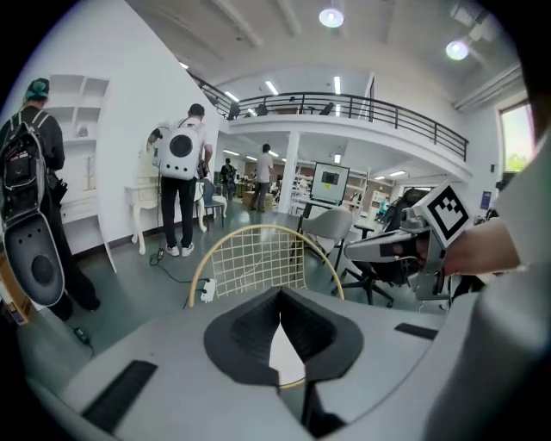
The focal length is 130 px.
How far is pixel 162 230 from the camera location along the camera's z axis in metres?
1.589

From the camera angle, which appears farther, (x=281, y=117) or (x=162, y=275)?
(x=281, y=117)

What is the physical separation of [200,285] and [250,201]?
10.608 feet

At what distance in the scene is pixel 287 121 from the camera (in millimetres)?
2990

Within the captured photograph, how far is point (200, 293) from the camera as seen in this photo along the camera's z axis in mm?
892

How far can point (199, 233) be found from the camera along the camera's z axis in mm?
1821

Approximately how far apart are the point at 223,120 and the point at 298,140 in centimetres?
255.6

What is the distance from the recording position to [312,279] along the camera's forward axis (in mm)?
1335

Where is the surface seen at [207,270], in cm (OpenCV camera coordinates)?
(-70.9, 48.6, 119.2)

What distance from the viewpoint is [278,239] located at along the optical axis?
7.002ft

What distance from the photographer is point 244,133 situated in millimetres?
3734

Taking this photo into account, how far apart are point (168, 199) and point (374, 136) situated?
13.470ft

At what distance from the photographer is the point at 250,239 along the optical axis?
1987mm

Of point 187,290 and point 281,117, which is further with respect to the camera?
point 281,117

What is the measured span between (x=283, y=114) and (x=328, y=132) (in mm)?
1284

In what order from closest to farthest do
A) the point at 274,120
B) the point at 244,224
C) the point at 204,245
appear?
the point at 204,245 → the point at 244,224 → the point at 274,120

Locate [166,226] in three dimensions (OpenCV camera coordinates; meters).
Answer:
(-1.177, 0.038, 1.136)

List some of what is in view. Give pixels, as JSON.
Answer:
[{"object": "cushion", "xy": [286, 355]}]
